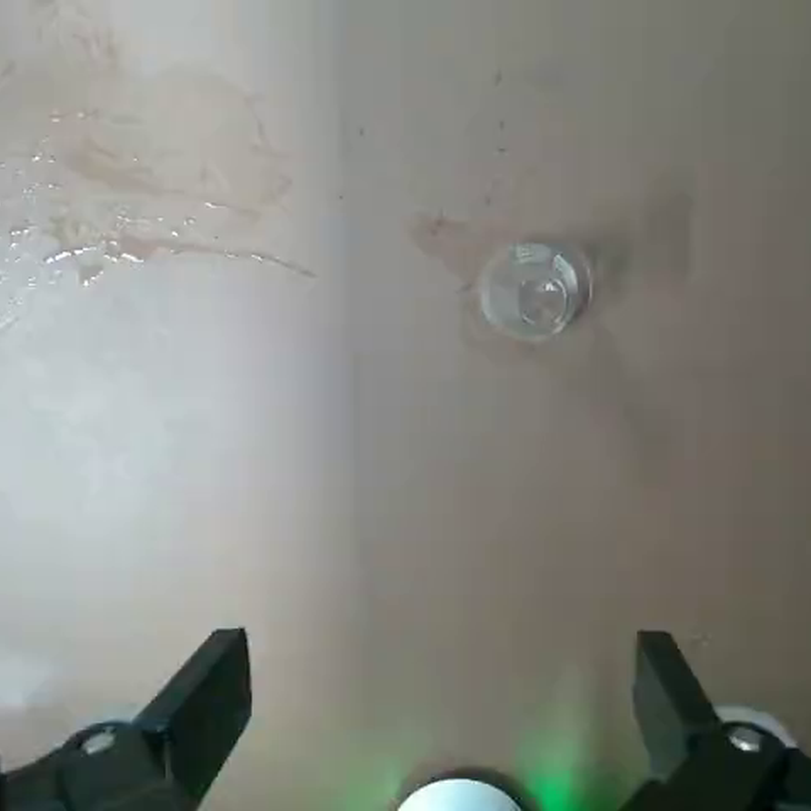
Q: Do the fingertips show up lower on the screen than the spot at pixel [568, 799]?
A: No.
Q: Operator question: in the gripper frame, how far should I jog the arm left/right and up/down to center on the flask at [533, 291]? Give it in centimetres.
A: 5.0 centimetres to the right and 10.7 centimetres up.
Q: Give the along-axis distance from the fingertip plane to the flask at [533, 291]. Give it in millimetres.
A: 432 millimetres.
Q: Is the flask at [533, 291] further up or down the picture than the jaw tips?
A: Up.
